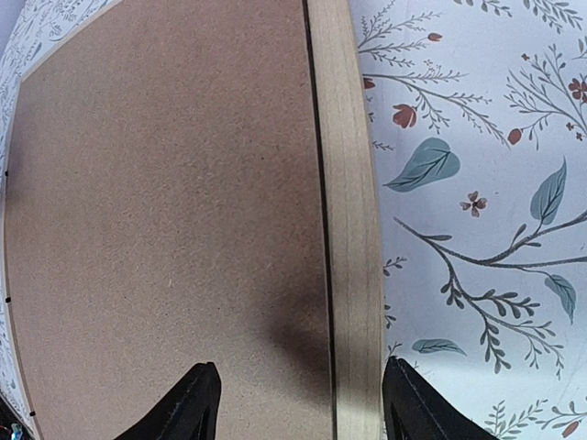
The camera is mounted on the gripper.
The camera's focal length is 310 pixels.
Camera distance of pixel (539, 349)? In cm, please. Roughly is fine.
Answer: 10 cm
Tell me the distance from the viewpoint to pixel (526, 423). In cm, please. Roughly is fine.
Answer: 10 cm
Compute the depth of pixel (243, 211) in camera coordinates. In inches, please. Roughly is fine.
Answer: 5 in
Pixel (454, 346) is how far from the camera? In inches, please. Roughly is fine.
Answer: 5 in
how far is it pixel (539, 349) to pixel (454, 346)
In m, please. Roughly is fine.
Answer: 0.04 m
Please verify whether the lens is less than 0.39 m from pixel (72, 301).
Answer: Yes
